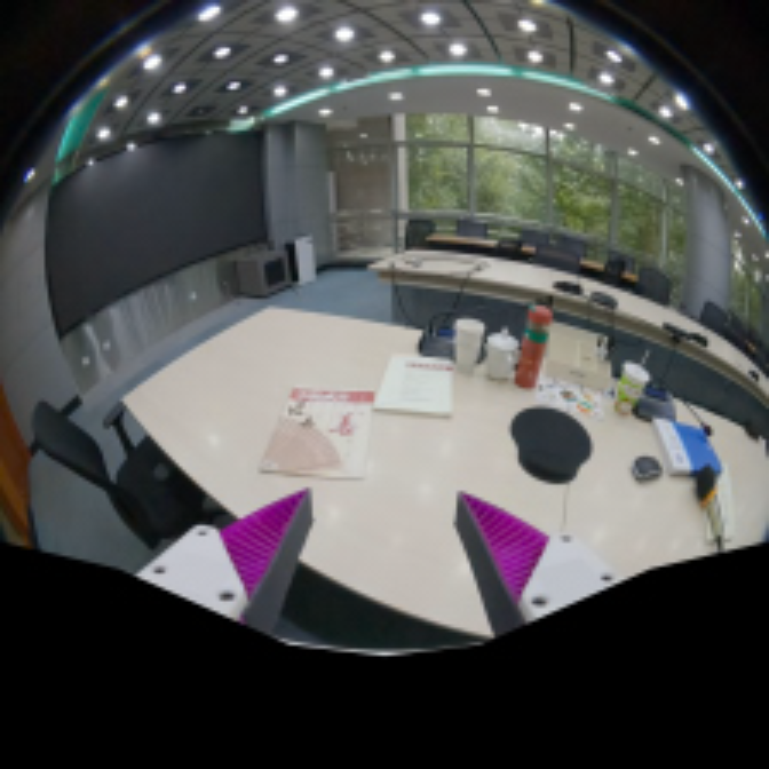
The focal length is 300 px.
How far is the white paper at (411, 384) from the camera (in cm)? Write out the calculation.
Actual size ≈ 17.9 cm
Edges: (382, 384), (451, 384)
Size in the image = 451 − 382 = 69 px
Depth = focal length × actual size / size in the image = 300 × 17.9 / 69 = 77.8 cm
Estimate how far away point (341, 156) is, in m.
4.390
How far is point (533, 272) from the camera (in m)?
2.010
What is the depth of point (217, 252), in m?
3.453
